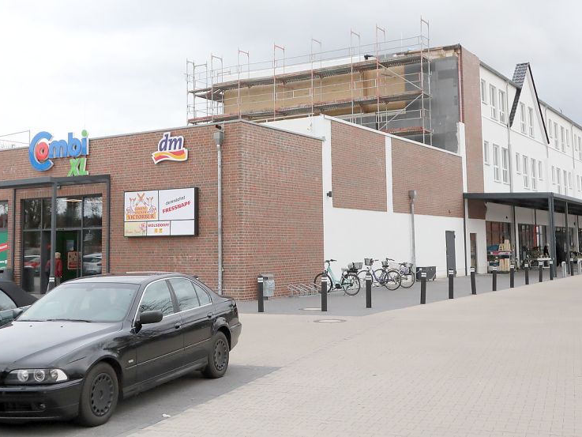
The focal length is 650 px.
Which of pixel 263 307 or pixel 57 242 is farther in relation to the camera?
pixel 57 242

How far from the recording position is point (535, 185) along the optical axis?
4227cm

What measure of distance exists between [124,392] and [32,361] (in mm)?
1057

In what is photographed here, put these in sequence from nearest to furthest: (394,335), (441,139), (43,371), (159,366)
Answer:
(43,371), (159,366), (394,335), (441,139)

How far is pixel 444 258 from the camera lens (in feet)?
98.2

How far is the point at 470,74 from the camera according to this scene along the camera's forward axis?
32962mm

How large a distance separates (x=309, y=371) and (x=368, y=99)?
26362 mm

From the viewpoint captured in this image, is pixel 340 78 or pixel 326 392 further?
pixel 340 78

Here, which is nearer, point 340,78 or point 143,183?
point 143,183

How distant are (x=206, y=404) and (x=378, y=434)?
2078 mm

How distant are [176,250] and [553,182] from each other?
34.6 meters

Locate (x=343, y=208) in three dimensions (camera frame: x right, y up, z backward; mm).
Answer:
(1869, 368, -23204)

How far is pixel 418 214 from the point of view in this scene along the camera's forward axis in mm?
28028

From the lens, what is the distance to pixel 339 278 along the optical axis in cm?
2266

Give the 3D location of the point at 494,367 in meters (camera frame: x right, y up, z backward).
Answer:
(2.67, -1.96, -8.46)

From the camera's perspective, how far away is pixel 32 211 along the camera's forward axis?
23.0 m

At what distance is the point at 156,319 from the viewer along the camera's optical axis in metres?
6.71

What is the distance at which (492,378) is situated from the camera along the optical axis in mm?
7835

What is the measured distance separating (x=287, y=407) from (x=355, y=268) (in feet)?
49.7

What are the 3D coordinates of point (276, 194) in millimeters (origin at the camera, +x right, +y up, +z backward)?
(-436, 755, -19996)

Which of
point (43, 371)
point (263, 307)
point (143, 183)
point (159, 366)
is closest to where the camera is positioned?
point (43, 371)

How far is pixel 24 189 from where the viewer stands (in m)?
23.0

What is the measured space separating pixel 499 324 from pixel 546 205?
86.5ft
